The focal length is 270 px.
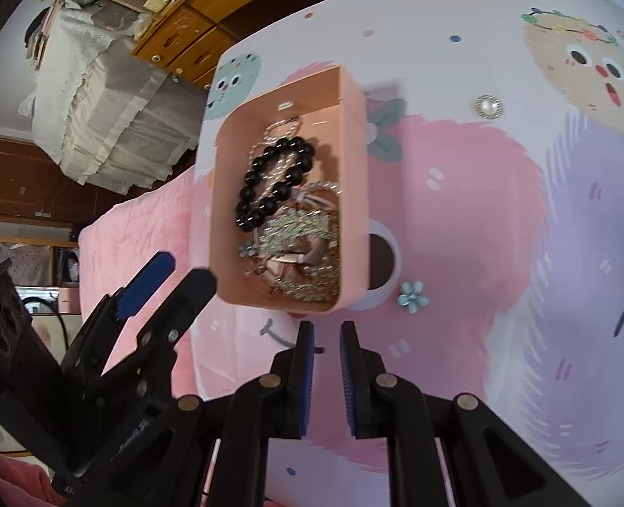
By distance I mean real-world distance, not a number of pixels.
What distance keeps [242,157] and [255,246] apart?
9.3cm

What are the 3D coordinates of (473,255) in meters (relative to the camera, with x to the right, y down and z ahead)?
(0.107, 0.001, 0.154)

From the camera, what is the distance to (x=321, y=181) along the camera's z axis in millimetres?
210

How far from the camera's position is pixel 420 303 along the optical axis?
0.562ft

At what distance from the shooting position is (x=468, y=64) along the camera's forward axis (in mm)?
152

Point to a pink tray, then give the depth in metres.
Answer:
[351,143], 0.169 metres

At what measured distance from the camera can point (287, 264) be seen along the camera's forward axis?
0.712 ft

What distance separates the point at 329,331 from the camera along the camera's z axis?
0.207m

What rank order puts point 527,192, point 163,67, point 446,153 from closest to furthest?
point 527,192 → point 446,153 → point 163,67

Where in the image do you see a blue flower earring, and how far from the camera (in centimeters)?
(412, 294), 17.5 centimeters

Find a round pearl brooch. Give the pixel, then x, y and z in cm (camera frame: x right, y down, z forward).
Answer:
[488, 107], at (13.2, -11.3, 14.6)

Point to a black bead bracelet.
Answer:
(273, 186)

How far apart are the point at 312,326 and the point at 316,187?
0.415 feet

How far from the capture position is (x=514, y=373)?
0.130m

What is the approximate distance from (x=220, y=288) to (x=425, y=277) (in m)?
0.164

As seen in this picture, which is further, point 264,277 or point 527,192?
point 264,277

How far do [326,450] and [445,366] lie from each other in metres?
0.141

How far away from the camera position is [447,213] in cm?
16.5

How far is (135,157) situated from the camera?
4.139 feet

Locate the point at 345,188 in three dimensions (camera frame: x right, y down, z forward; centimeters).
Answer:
(2.0, -4.0, 15.8)

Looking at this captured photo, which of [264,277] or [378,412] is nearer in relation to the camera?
[378,412]
